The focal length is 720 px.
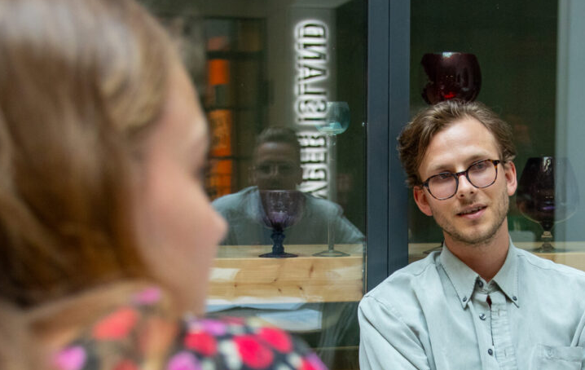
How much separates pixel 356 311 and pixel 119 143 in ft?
5.55

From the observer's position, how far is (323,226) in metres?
2.10

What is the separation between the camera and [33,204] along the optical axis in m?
0.47

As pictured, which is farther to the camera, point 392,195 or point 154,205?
point 392,195

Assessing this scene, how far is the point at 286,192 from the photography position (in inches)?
82.2

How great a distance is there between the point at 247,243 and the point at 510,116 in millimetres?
890

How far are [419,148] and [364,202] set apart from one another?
1.03 ft

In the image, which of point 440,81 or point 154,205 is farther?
point 440,81

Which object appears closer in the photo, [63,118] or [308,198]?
[63,118]

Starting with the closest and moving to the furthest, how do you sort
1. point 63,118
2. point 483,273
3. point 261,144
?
point 63,118, point 483,273, point 261,144

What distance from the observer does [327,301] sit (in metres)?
2.09

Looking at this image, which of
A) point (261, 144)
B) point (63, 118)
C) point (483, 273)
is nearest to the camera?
point (63, 118)

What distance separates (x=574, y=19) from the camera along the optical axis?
227 centimetres

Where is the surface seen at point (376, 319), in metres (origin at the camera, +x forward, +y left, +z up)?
(1.67, -0.19, -0.31)

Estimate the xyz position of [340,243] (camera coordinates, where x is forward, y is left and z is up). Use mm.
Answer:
(2087, -138, -169)

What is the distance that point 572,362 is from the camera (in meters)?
1.61

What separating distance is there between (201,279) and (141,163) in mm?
119

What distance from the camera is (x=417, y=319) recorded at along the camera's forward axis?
5.43 feet

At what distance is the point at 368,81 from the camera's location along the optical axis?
2028 mm

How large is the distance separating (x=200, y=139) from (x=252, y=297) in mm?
1479

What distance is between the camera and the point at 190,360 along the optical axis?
0.49 m

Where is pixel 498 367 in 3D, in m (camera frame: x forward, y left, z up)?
(1.62, -0.47, -0.41)

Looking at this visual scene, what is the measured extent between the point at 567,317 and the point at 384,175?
24.5 inches
